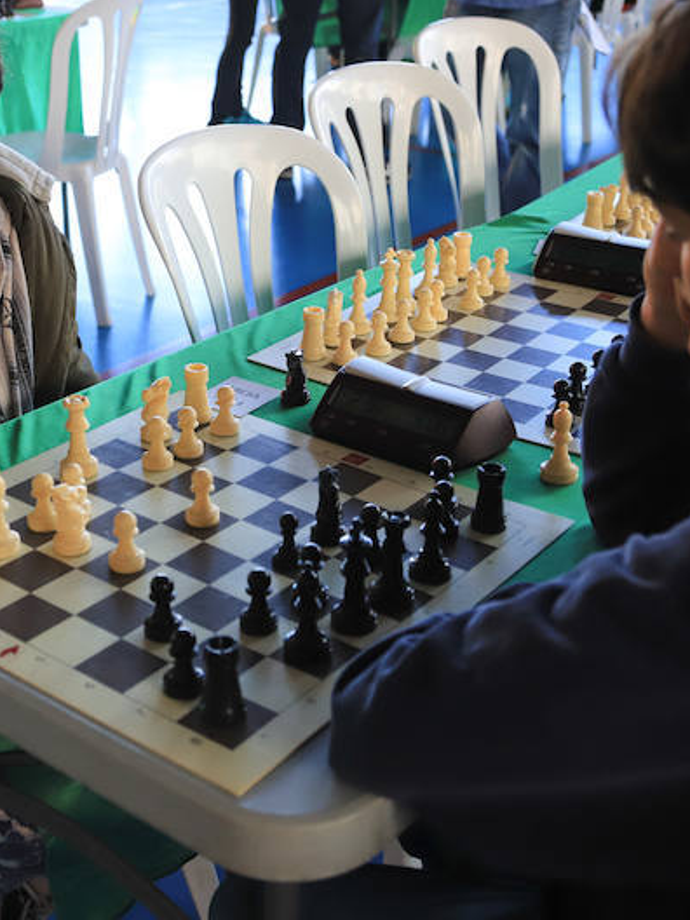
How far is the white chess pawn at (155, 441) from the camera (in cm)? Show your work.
Edge pixels: (155, 416), (158, 473)
True span: about 6.9 cm
Apparent span = sqrt((158 - 155)^2 + (473 - 416)^2) = 57 px
Focal length: about 1220 px
Distance from the camera = focal length * true span / apparent span = 1220 * 6.9 / 57 = 147.7 cm
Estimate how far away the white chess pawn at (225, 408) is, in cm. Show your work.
Edge pixels: (230, 386), (220, 438)
True span: about 6.9 cm
Apparent span = sqrt((230 - 220)^2 + (438 - 386)^2) = 53 px
Distance from the camera = focal length * true span / apparent span = 1220 * 6.9 / 53 = 158.8 cm
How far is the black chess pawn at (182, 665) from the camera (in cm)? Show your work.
Edge pixels: (189, 629), (179, 701)
True span: about 6.2 cm
Apparent span = sqrt((189 - 179)^2 + (701 - 629)^2) = 73 px
Distance from the camera = focal length * true span / apparent span = 1220 * 6.2 / 73 = 103.6 cm
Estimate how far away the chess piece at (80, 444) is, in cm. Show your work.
Edge pixels: (82, 395), (84, 481)
True span: about 10.4 cm
Apparent span = sqrt((84 - 82)^2 + (481 - 395)^2) = 86 px
Distance from the camera = focal length * true span / apparent span = 1220 * 10.4 / 86 = 147.5 cm
